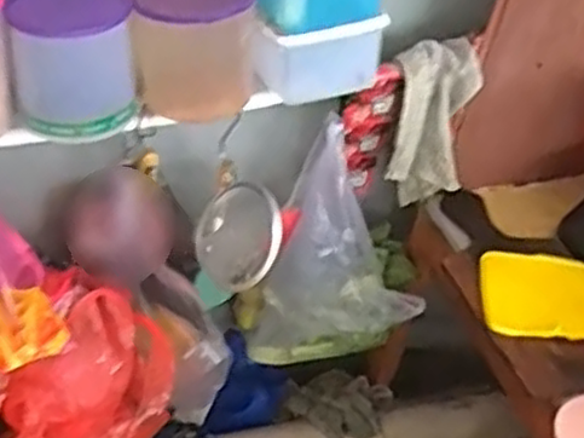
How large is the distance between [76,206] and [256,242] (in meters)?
0.262

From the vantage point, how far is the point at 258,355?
1.345m

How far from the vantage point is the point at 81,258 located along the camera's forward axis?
1.148m

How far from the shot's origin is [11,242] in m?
0.972

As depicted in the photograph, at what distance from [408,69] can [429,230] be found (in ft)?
0.851

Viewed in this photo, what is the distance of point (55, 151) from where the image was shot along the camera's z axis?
998 mm

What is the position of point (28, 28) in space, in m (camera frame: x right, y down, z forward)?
(-0.292, -0.212, 0.888)

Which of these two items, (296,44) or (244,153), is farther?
(244,153)

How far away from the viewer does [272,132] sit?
47.69 inches

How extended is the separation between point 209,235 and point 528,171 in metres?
0.481

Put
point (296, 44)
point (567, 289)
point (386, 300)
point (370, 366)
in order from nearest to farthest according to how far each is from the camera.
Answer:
point (296, 44)
point (567, 289)
point (386, 300)
point (370, 366)

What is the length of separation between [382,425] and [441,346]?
284 mm

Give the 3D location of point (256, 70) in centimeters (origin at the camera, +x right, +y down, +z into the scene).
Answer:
(-4.4, -17.4, 98.3)

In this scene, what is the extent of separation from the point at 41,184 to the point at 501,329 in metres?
0.622

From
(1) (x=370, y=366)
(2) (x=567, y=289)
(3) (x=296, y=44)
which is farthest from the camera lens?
(1) (x=370, y=366)

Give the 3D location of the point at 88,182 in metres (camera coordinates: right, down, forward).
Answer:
(-0.282, -0.052, 1.114)

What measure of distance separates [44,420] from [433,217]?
598 mm

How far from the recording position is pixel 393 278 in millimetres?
1297

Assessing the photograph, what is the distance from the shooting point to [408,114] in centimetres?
111.9

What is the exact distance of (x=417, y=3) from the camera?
1.144 meters

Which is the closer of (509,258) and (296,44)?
(296,44)

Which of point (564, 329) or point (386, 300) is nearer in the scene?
point (564, 329)

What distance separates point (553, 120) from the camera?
1.213 m
